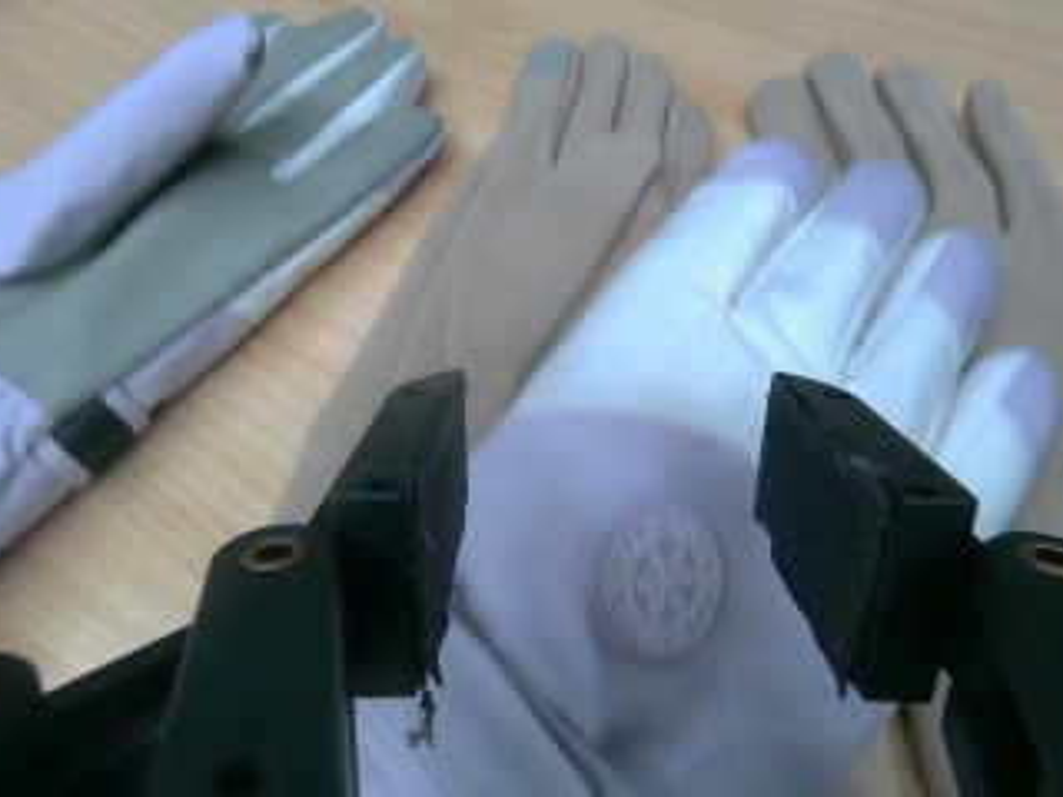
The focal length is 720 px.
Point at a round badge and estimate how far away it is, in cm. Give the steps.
Pixel: (666, 566)
Edges: (662, 509), (662, 655)
Apparent size = 655 − 509 = 146 px
True size ≈ 2.8 cm
Depth = focal length × true size / apparent size = 720 × 2.8 / 146 = 13.8 cm
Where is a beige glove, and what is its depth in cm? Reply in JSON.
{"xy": [596, 161], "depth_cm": 23.0}
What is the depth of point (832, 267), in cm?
17.5
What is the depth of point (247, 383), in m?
0.221
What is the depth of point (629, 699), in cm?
13.7
